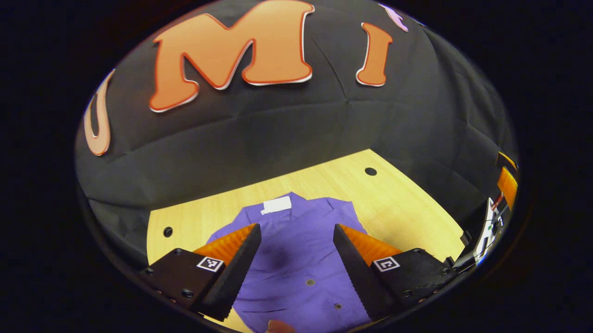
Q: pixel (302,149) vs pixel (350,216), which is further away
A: Pixel (302,149)
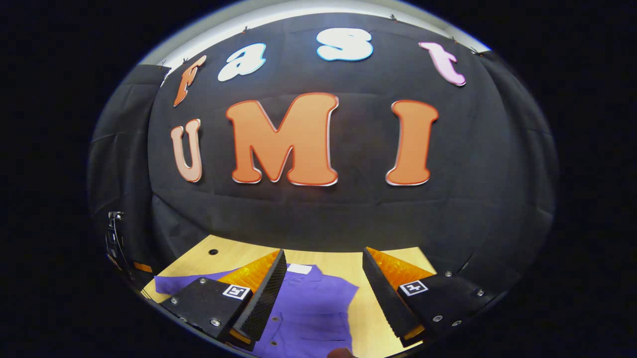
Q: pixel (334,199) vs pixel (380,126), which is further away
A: Pixel (334,199)
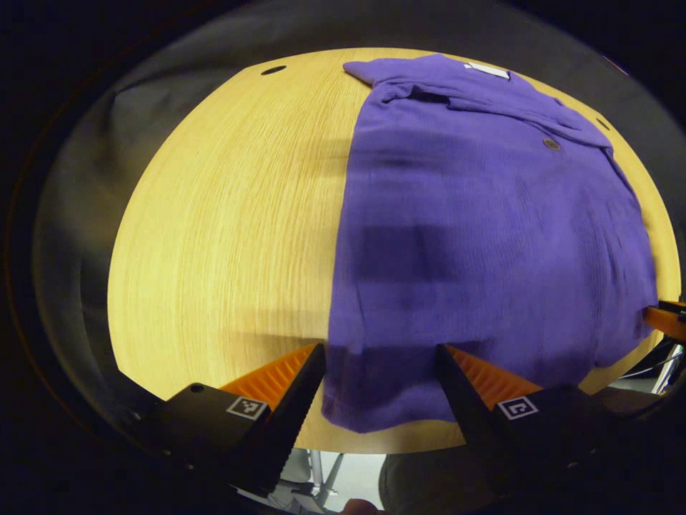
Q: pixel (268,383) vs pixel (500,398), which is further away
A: Pixel (268,383)
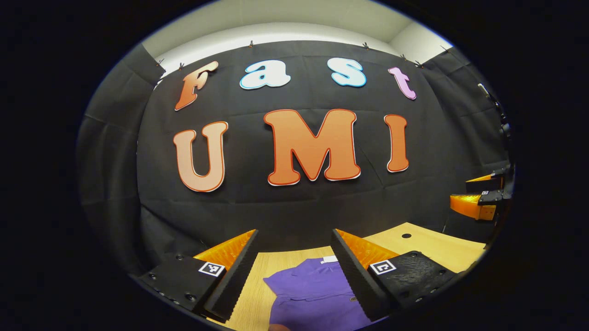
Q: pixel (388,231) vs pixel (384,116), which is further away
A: Pixel (388,231)
